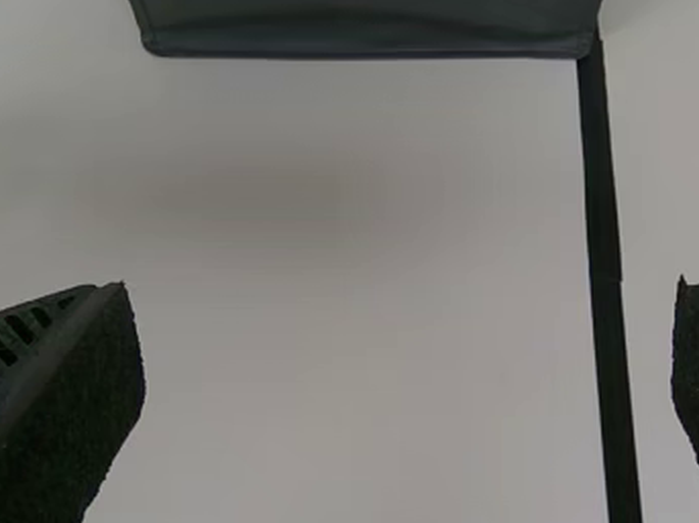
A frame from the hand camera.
[request] What's the length of the vector from the cream table at <323, 230> to point <82, 33>?
[reply] 224 millimetres
[request] Given the cream table at <323, 230> and point <82, 33>, return the one closer to the camera.
[reply] the cream table at <323, 230>
[request] distance from camera to point <522, 263>?
[reply] 463 millimetres
